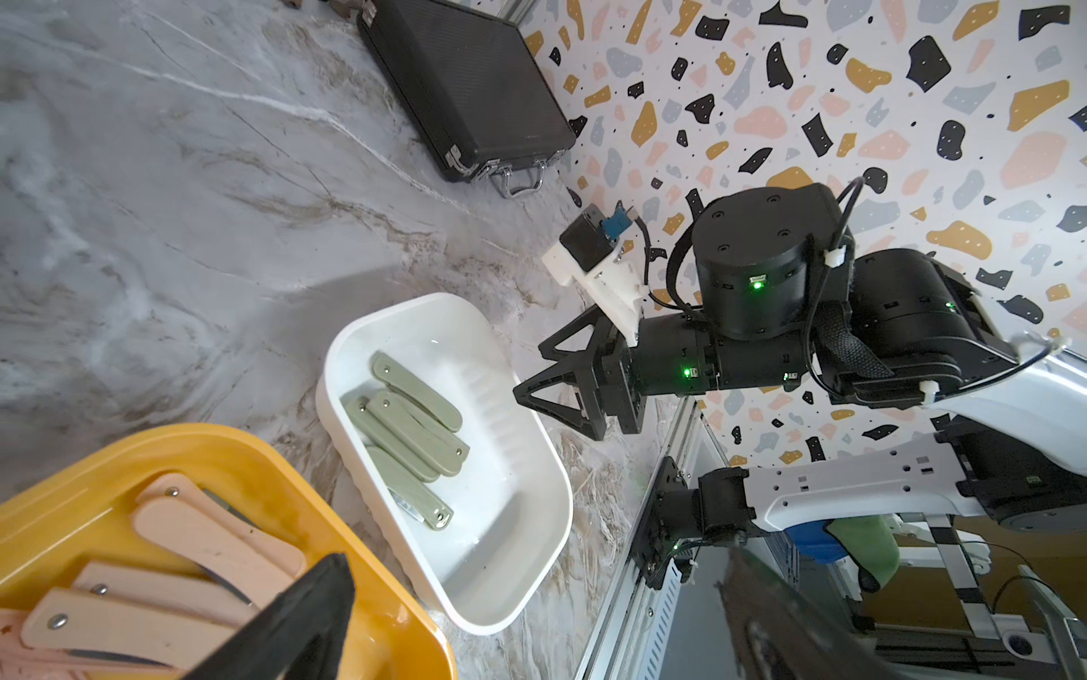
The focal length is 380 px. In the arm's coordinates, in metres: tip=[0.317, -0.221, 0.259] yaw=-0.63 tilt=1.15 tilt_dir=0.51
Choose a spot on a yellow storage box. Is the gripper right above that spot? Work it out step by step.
Yellow storage box: pixel (364, 565)
Going straight down, the gripper lands at: (283, 580)
Error right in the image ~ 0.028 m
Error up in the image ~ 0.007 m
Image right, in the arm's axes = (cos(yaw), sin(yaw)) = (cos(-0.63), sin(-0.63)) = (0.808, -0.589)
Image up, in the arm's axes = (-sin(yaw), cos(yaw)) = (0.589, 0.808)
Move = error right * image right + error up * image up = 0.028 * (0.808, -0.589) + 0.007 * (0.589, 0.808) = (0.027, -0.011) m
Target = tip + move = (0.317, -0.221) + (0.027, -0.011) = (0.344, -0.232) m
Distance to move = sqrt(0.027**2 + (-0.011)**2) = 0.029 m
Lined up (within 0.02 m)? 0.029 >= 0.02, so no
